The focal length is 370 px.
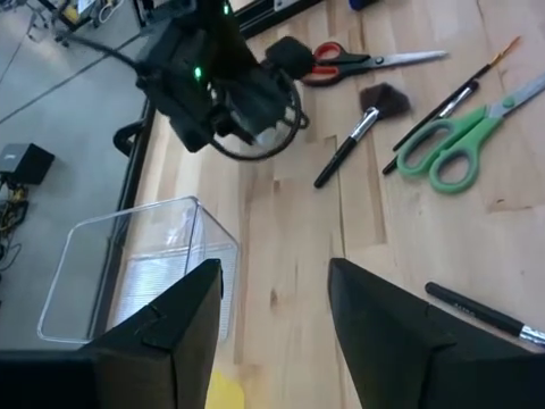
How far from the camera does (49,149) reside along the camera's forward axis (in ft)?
9.957

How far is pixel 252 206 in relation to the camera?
18.94 inches

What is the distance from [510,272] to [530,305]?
28 mm

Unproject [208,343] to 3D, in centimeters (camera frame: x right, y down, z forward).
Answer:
(-1.5, 3.2, 8.3)

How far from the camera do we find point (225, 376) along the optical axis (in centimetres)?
38.9

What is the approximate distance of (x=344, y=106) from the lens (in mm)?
481

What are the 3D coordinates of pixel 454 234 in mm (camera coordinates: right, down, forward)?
(164, 27, 346)

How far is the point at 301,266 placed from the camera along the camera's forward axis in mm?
406

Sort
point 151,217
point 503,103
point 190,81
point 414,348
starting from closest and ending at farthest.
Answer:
point 414,348
point 190,81
point 503,103
point 151,217

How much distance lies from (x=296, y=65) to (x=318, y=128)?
0.294 feet

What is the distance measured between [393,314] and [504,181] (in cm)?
33.3

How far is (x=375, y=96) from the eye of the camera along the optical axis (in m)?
0.449

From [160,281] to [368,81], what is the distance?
15.10 inches

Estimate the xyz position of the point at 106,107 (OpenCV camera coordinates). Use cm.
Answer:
(-133.9, -78.1, 284.8)

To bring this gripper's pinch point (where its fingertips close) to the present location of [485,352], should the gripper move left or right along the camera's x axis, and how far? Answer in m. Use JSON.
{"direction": "right", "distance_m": 0.032}

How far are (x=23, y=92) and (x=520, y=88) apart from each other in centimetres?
484.1

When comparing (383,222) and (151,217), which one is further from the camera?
(151,217)

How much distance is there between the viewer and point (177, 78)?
30.4 cm

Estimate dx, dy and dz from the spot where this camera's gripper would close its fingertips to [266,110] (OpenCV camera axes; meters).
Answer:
(-0.008, -0.116, 0.266)

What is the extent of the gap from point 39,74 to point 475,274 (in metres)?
4.857

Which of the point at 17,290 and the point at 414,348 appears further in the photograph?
the point at 17,290

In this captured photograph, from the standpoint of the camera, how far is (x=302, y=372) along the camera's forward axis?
354 millimetres

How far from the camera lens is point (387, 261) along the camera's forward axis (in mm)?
363

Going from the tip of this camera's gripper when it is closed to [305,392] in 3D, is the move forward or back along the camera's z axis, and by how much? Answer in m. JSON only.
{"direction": "forward", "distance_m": 0.233}

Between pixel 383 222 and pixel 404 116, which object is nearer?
pixel 383 222

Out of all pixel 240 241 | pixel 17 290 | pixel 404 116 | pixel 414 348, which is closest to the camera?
pixel 414 348

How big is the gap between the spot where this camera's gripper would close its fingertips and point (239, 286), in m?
0.335
